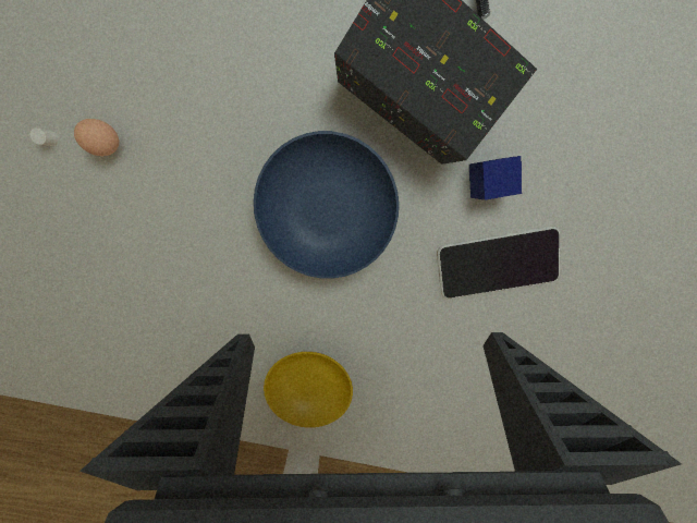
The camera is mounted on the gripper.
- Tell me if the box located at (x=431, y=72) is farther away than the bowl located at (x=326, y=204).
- No.
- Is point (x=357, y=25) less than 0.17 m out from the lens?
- No.
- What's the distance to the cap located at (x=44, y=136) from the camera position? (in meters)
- 0.348 m.
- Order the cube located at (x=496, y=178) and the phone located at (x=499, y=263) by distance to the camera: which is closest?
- The cube.
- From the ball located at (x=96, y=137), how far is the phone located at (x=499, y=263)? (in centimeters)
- 49.8 cm.
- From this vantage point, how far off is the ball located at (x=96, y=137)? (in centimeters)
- 32.9 cm.
